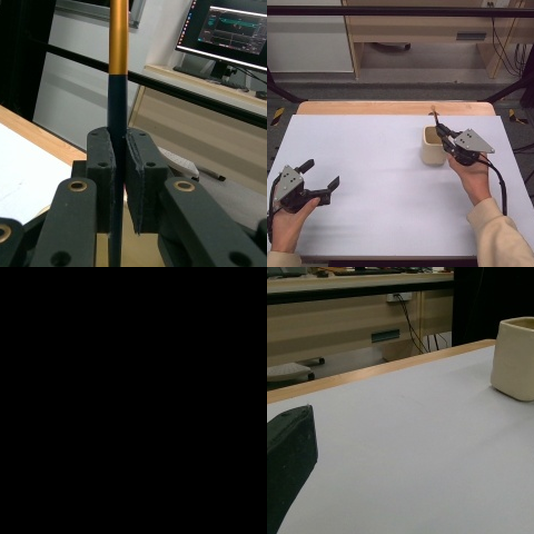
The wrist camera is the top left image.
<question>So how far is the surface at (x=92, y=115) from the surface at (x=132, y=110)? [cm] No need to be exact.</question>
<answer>27 cm</answer>
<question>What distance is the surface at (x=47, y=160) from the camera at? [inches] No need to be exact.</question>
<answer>15 in</answer>
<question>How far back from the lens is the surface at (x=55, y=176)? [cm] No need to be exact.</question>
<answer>35 cm</answer>
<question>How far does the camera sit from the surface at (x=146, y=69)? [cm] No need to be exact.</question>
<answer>133 cm</answer>
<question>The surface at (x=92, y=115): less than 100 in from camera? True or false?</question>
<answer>True</answer>
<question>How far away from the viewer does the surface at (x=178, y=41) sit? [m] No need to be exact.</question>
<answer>1.66 m</answer>
